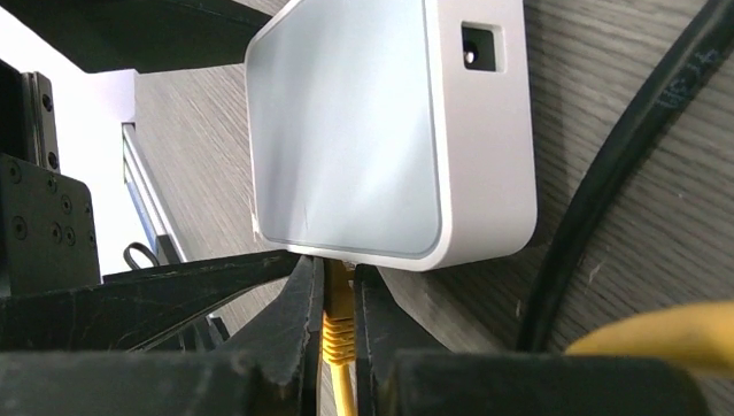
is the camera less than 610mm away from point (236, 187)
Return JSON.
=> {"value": true}
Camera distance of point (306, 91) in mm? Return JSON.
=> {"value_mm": 127}
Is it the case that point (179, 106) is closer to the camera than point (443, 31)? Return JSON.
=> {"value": false}
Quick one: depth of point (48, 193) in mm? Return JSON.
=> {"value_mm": 140}
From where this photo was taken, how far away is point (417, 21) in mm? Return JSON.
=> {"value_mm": 88}
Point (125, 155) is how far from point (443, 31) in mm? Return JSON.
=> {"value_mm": 579}
